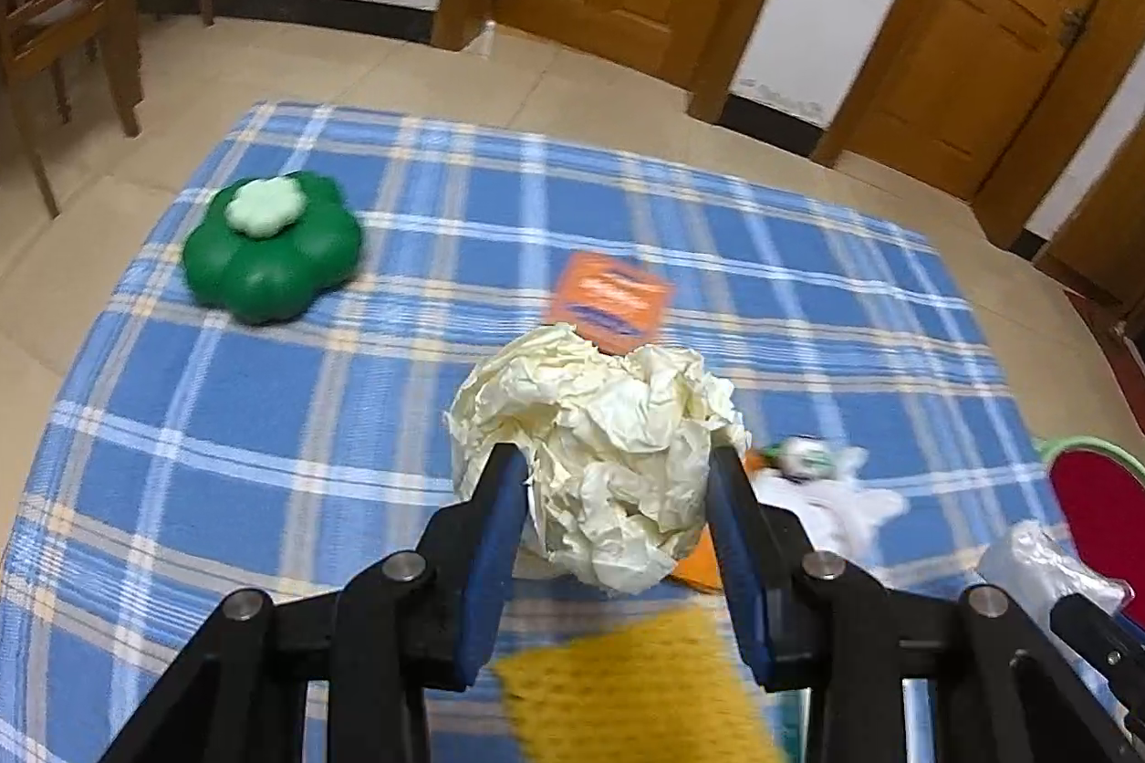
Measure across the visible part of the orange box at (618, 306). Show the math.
Real size ≈ 4.5 cm
Edge pixels: (560, 276), (660, 327)
Size in pixels = √((660 - 560)² + (327 - 276)²) = 112 px
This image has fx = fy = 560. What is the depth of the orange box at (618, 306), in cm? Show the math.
Depth = focal length × real size / size in pixels = 560 × 4.5 / 112 = 22.5 cm
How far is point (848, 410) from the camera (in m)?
0.28
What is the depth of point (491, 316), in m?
0.26
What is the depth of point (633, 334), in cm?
21.6
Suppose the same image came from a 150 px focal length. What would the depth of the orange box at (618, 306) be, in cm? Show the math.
Depth = focal length × real size / size in pixels = 150 × 4.5 / 112 = 6.0 cm
